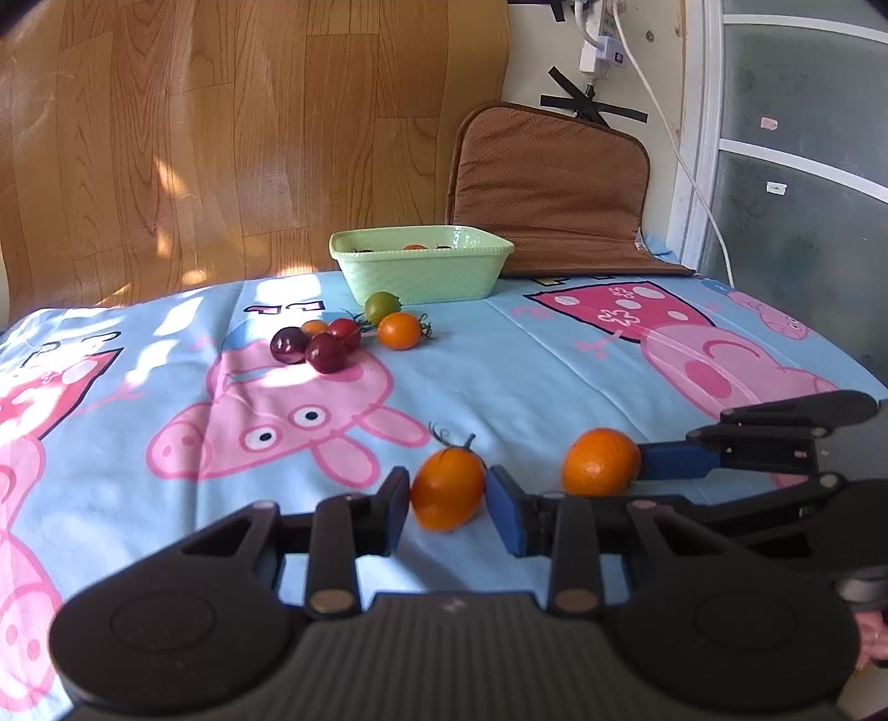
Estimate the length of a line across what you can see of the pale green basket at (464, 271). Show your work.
Real span ≈ 15.0 cm
Opposite edges: (341, 269), (505, 260)
Span in pixels = sqrt((505 - 341)^2 + (269 - 260)^2) = 164 px
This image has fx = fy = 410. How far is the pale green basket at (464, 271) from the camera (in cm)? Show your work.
Depth = focal length * real span / span in pixels = 410 * 15.0 / 164 = 37.5 cm
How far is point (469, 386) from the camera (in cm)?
25.8
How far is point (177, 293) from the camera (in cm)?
41.0
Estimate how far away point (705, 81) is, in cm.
51.2
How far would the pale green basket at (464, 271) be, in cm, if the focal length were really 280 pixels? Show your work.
Depth = focal length * real span / span in pixels = 280 * 15.0 / 164 = 25.6 cm
